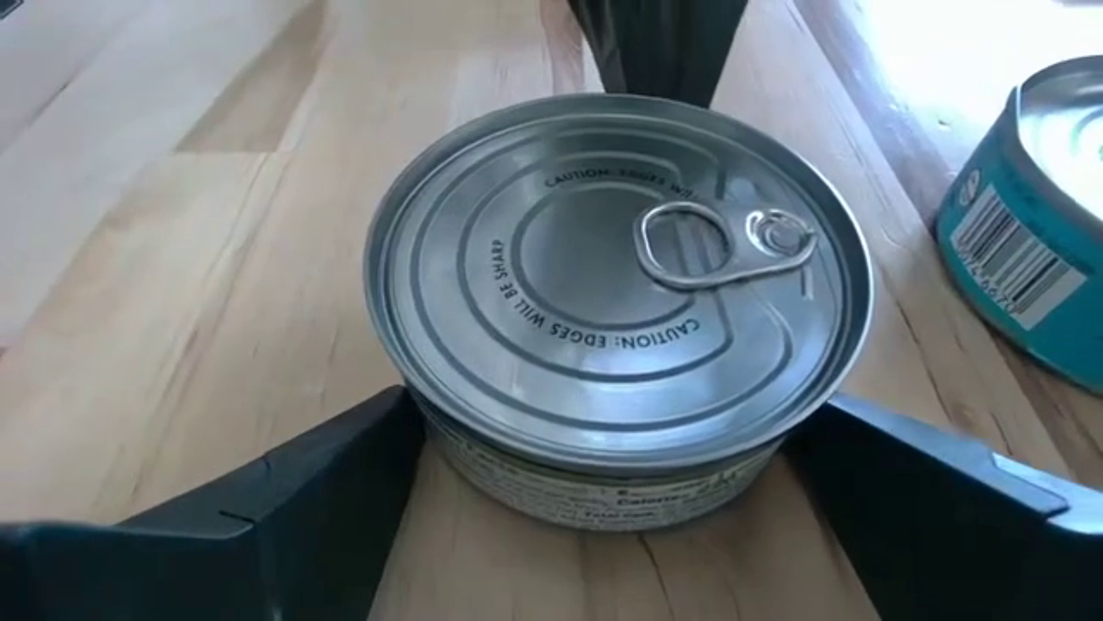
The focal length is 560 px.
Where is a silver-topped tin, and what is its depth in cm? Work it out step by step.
Location: (617, 278)
Opposite edges: (366, 285), (871, 285)
Size in pixels = 871 - 366 = 505 px
Real size ≈ 7.7 cm
Distance from the camera = focal length * real size / size in pixels = 560 * 7.7 / 505 = 8.5 cm
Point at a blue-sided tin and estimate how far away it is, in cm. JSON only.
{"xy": [1021, 216], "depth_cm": 11.2}
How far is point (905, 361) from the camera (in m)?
0.122
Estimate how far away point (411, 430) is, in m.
0.099
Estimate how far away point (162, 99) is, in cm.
18.4
